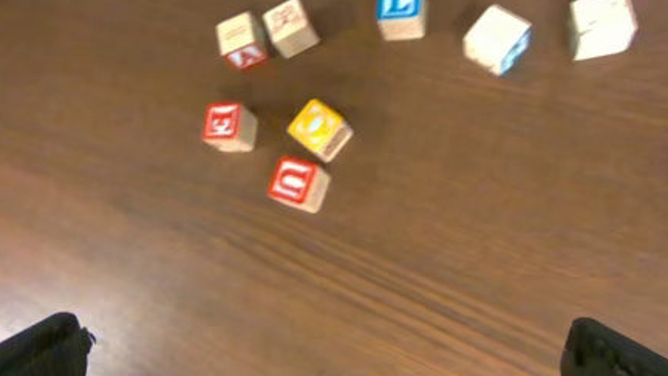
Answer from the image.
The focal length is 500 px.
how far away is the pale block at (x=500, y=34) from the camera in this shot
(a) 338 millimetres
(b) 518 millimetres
(a) 338 millimetres
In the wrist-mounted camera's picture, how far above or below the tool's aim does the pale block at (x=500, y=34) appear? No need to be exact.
7 millimetres up
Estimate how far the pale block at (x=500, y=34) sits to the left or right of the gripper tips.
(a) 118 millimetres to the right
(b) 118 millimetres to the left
(a) 118 millimetres to the right
